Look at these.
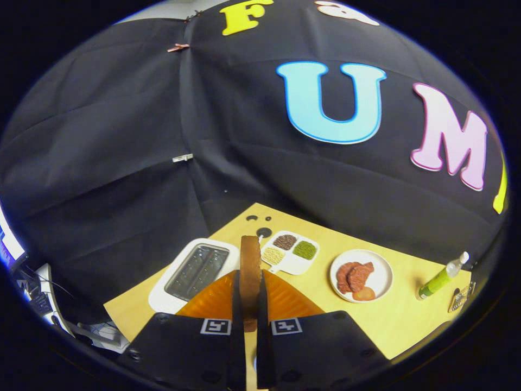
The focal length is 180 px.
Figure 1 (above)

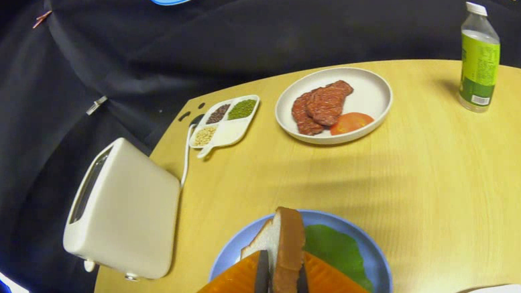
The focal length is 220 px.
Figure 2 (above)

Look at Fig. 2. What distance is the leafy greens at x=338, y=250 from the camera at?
18.7 cm

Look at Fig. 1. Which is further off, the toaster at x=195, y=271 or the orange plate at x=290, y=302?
the toaster

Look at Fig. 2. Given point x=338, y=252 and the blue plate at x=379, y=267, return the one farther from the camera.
point x=338, y=252

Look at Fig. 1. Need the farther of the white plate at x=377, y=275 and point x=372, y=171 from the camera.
point x=372, y=171

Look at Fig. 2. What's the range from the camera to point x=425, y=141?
24.0 cm

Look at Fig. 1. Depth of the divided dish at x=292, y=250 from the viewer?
51.3 cm

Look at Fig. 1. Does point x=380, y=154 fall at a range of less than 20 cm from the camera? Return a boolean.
false

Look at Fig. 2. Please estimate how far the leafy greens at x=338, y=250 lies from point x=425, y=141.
20.6 cm

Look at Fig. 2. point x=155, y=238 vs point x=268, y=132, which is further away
point x=268, y=132

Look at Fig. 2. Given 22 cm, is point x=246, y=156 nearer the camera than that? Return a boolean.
false

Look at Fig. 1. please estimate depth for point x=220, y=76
57.6 cm

